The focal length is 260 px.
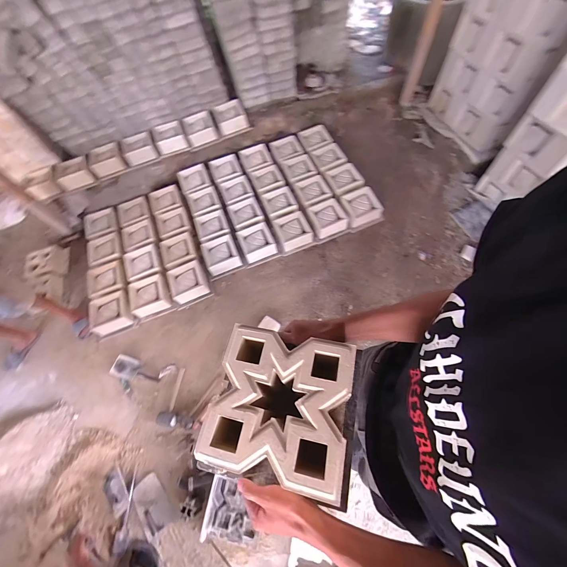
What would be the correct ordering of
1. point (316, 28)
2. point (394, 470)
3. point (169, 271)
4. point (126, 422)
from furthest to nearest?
point (316, 28) > point (169, 271) > point (126, 422) > point (394, 470)

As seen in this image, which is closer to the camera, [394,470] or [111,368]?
[394,470]

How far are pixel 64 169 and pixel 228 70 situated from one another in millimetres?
1363

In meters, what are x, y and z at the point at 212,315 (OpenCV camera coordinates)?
(-0.444, 0.197, 1.638)

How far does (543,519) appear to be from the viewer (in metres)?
0.161

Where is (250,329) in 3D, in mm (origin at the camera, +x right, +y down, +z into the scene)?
(-56, 77, 441)

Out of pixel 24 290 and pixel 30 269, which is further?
pixel 30 269

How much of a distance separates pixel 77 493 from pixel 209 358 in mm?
848

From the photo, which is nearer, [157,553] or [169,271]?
[157,553]

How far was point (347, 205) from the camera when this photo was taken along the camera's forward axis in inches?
71.98

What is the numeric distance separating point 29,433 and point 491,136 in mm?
3648

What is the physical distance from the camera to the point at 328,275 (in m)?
1.728

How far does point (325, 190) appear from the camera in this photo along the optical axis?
1898mm

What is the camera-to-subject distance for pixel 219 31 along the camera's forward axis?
65.91 inches

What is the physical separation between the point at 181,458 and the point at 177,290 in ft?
2.950

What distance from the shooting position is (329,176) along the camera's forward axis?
195.6 cm

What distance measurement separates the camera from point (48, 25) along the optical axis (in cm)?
139.6

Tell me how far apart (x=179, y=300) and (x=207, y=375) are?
48.2cm

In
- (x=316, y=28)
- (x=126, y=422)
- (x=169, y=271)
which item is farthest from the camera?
(x=316, y=28)

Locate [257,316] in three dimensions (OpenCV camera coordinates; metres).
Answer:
(-0.162, 0.201, 1.613)

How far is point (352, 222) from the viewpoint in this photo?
6.012ft

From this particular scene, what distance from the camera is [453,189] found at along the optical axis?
6.630 ft

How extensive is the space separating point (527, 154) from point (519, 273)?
2.090 m
